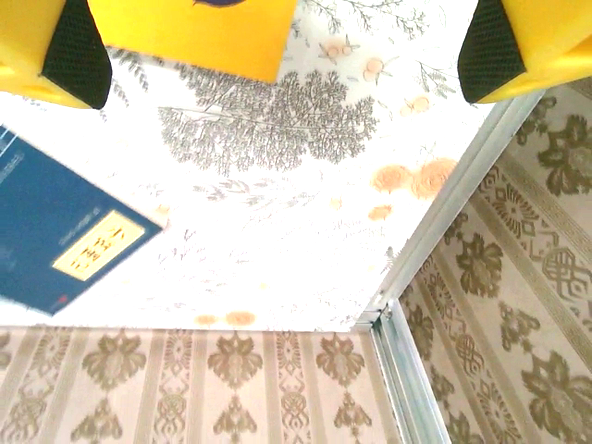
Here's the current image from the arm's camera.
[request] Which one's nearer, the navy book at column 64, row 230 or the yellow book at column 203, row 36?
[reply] The yellow book
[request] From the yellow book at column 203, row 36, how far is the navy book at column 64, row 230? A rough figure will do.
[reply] 20 centimeters
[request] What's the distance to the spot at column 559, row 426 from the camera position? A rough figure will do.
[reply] 28 centimeters
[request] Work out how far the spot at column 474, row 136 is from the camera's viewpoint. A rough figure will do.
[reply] 29 centimeters
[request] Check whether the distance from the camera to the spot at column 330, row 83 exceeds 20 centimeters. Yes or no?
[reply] Yes
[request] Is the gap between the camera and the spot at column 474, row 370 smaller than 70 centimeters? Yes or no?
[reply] Yes
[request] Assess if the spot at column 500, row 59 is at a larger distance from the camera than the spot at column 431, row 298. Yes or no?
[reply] No
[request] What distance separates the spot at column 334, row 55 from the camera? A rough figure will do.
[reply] 23 centimeters
